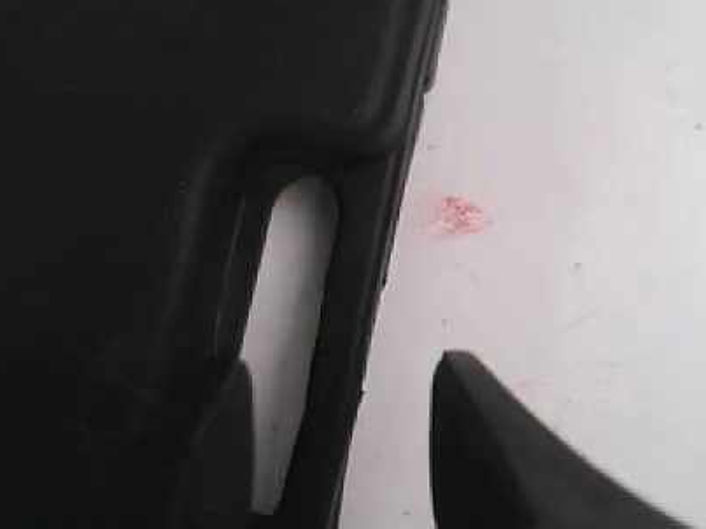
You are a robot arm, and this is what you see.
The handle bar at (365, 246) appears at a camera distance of 0.22 meters.
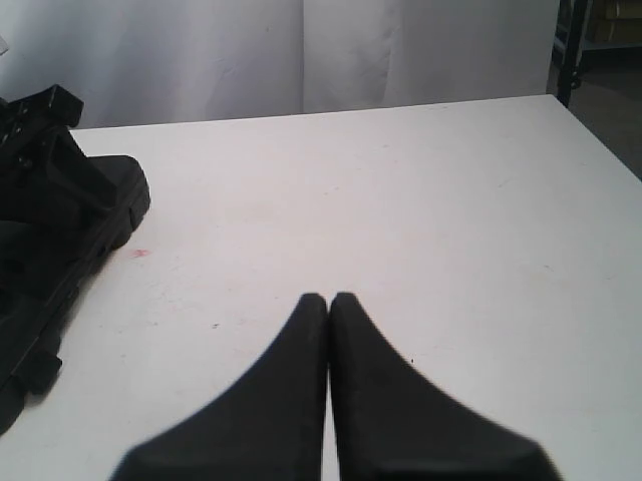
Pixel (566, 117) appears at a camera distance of 0.61 meters.
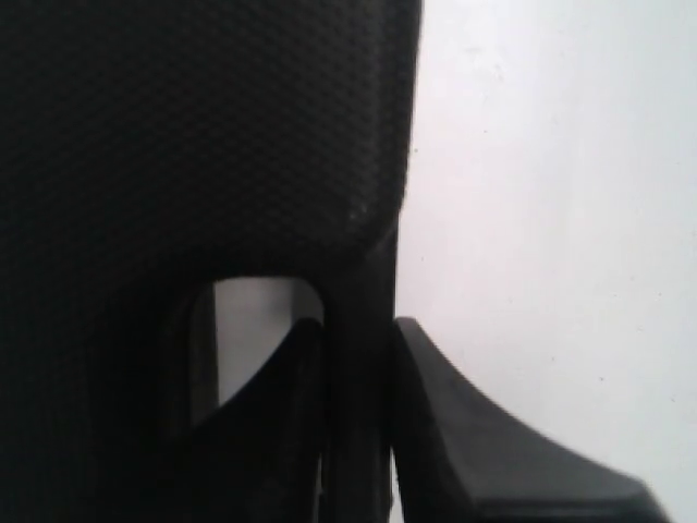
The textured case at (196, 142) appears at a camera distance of 0.08 meters.
